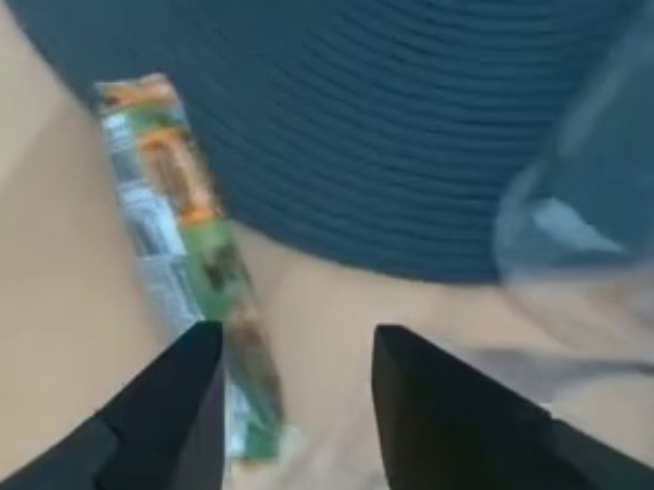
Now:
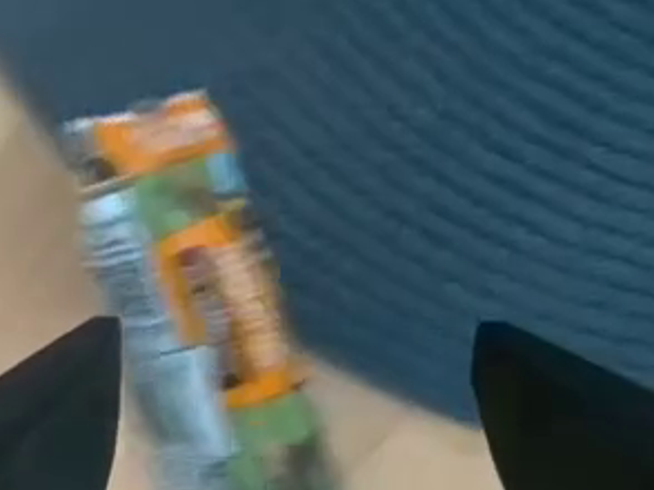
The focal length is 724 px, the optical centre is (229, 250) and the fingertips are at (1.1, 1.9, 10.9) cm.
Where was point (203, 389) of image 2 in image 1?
[168, 219]
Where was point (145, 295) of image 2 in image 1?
[136, 166]
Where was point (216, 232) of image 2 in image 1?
[171, 136]
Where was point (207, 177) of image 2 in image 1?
[166, 111]
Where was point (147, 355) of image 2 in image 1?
[137, 198]
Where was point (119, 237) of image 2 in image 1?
[120, 136]
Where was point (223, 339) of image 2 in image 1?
[177, 190]
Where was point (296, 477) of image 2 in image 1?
[222, 265]
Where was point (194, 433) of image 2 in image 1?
[164, 240]
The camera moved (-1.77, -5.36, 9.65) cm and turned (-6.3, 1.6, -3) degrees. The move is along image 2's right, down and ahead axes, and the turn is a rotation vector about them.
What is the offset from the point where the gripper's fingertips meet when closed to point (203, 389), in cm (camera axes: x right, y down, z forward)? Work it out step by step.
Match in image 1: (168, 219)
Lens distortion: small
With the camera's turn undone = (168, 219) rotated by (6.3, -1.6, 3) degrees = (151, 135)
Shift in y = 135 - 389 = -254 px
Pixels from centre = 135 - 250 = -115 px
Depth = (focal length * move down - pixels from centre * move ahead) / shift = (724 * (-5.36) - (-115) * 9.65) / (-254) = (-3880.64 - (-1109.75)) / (-254) = -2770.89 / (-254) = 10.9 cm
Right of the camera = (x - centre x) * depth / focal length = (203 - 229) * 10.9 / 724 = -0.4 cm
Down from the camera = (y - centre y) * depth / focal length = (389 - 250) * 10.9 / 724 = 2.1 cm
Offset = (right, down, depth) - fingertips = (-0.4, 2.1, 10.9) - (1.1, 1.9, 10.9) = (-1.5, 0.2, 0.0) cm
Would closing now pinch that exact spot? yes
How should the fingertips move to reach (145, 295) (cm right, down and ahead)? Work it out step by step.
Match in image 1: (136, 166)
Lens distortion: small
With the camera's turn undone = (136, 166) rotated by (6.3, -1.6, 3) degrees = (120, 78)
Shift in y = 78 - 295 = -217 px
Pixels from centre = 78 - 250 = -172 px
Depth = (focal length * move down - pixels from centre * move ahead) / shift = (724 * (-5.36) - (-172) * 9.65) / (-217) = (-3880.64 - (-1659.8)) / (-217) = -2220.84 / (-217) = 10.2 cm
Right of the camera = (x - centre x) * depth / focal length = (145 - 229) * 10.2 / 724 = -1.2 cm
Down from the camera = (y - centre y) * depth / focal length = (295 - 250) * 10.2 / 724 = 0.6 cm
Offset = (right, down, depth) - fingertips = (-1.2, 0.6, 10.2) - (1.1, 1.9, 10.9) = (-2.3, -1.3, -0.7) cm
Would closing now pinch that exact spot? maybe
